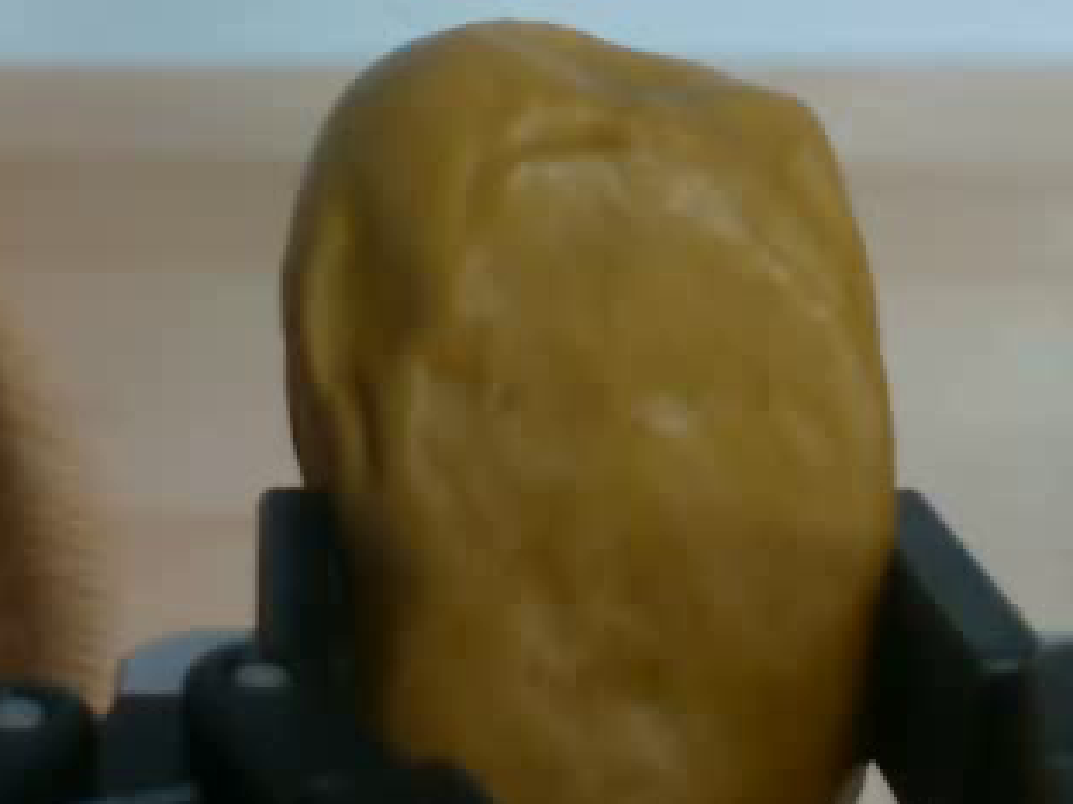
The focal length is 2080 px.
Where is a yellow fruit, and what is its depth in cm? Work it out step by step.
Position in the image: (595, 398)
Edge pixels: (305, 467), (891, 467)
Size in the image = 891 - 305 = 586 px
True size ~ 4.5 cm
Distance from the camera = focal length * true size / size in the image = 2080 * 4.5 / 586 = 16.0 cm
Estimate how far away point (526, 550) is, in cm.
15.4
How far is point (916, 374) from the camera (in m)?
0.377
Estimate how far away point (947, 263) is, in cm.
38.3
